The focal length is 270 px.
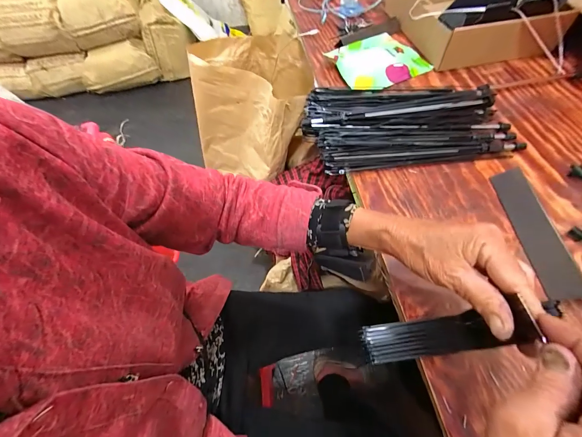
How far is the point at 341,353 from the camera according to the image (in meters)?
1.012

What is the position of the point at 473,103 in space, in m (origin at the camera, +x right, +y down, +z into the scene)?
(0.320, -0.203, 0.482)

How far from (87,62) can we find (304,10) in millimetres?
2055

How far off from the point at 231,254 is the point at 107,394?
1073 millimetres

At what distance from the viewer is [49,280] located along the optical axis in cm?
17.7

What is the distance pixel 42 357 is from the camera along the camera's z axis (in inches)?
6.20

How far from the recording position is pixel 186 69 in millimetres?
2152

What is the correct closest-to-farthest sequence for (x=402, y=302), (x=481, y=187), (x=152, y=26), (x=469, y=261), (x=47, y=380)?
(x=47, y=380) → (x=469, y=261) → (x=402, y=302) → (x=481, y=187) → (x=152, y=26)

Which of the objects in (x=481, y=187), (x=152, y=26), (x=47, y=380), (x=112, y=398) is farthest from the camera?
(x=152, y=26)

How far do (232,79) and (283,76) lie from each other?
0.947 ft

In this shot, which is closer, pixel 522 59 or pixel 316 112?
pixel 316 112

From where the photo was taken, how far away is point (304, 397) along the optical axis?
3.092 ft

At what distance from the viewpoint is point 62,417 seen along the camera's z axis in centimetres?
15.7

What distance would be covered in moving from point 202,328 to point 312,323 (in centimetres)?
19.8

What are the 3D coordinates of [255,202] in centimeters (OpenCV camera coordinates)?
(-4.2, -1.9, 32.4)

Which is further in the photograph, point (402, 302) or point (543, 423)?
point (402, 302)

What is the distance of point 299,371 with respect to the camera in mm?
990

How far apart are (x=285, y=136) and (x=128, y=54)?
6.742 feet

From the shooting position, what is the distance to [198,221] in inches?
12.00

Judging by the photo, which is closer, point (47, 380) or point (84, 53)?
point (47, 380)

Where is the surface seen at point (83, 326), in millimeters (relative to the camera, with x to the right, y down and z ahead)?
(-142, 74, 188)

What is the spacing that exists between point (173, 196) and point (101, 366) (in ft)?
0.478

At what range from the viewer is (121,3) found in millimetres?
1818
